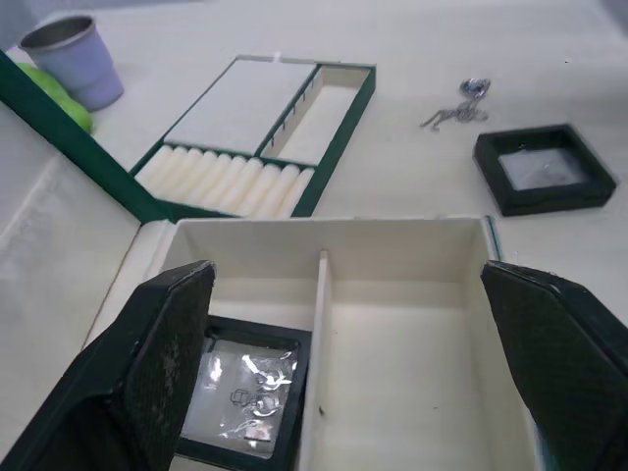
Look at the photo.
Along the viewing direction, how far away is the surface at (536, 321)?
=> 3.0 in.
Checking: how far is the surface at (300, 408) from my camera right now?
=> 6.9 in.
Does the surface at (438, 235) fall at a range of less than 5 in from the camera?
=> No.
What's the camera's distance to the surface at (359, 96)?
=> 13.4 in.
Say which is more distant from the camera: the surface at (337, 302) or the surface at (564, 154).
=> The surface at (564, 154).
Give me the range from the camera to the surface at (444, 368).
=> 7.7 in.
